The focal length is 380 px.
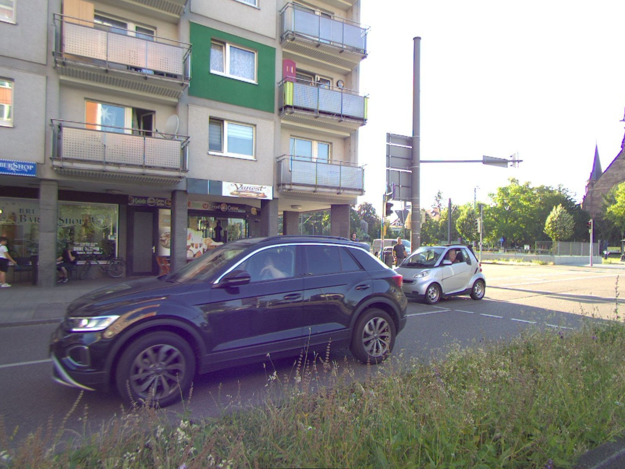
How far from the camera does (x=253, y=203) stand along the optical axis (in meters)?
18.5

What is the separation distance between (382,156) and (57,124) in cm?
1366

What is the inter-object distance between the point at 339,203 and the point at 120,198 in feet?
29.4

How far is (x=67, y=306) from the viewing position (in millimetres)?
8485

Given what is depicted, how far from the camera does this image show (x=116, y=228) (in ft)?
48.4

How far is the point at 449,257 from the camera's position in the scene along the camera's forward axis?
1193cm

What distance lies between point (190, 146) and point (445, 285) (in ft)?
30.8

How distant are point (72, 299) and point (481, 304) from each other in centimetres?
995

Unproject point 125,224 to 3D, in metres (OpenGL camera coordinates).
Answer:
(-7.30, 0.37, -14.91)

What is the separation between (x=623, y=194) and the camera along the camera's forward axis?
70531 millimetres

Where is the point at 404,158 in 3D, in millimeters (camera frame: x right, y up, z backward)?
(4752, 3749, -19875)

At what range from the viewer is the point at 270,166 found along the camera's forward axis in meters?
15.0

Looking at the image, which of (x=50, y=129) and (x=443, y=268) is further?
(x=50, y=129)

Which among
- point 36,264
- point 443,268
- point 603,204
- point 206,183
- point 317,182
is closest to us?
point 443,268

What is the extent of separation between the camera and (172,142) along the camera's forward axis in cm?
1209

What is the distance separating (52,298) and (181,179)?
17.9ft

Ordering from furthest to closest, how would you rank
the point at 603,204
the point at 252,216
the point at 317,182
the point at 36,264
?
the point at 603,204
the point at 252,216
the point at 317,182
the point at 36,264

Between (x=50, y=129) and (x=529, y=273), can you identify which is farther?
(x=529, y=273)

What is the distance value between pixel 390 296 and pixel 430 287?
5604mm

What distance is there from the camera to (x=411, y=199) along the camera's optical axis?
63.6 feet

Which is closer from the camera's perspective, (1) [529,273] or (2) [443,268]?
(2) [443,268]

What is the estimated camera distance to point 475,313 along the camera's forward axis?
8.25 meters

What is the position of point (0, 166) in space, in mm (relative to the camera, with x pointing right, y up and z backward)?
(-8551, 1788, -10486)
